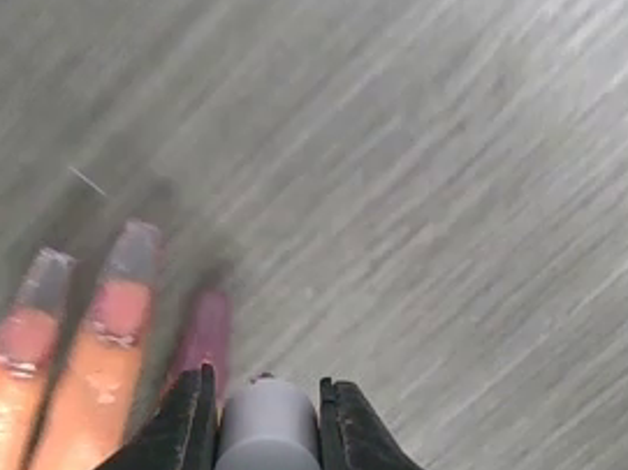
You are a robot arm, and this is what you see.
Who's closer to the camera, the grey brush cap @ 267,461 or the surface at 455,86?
grey brush cap @ 267,461
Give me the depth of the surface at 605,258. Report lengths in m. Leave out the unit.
0.194
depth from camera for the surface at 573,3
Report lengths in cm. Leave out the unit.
17.5
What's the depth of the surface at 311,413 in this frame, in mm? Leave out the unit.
132
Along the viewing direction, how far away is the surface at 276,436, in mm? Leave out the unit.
120
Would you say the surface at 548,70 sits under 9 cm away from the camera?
Nope
